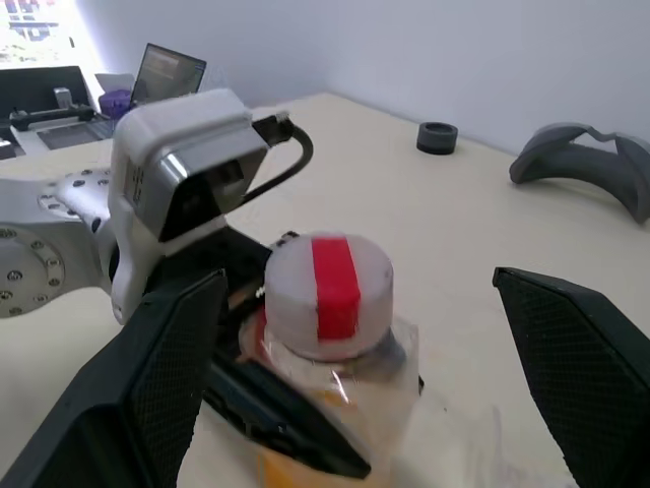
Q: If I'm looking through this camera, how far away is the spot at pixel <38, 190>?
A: 20.4 cm
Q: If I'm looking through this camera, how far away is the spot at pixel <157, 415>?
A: 6.4 cm
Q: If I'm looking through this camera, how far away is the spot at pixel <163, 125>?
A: 12.6 cm
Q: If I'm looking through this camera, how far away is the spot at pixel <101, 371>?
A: 6.2 cm
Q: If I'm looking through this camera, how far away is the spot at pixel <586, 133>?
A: 50.6 cm
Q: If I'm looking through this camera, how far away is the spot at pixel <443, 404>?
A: 26.3 cm
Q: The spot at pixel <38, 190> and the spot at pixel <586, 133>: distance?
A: 58.3 cm
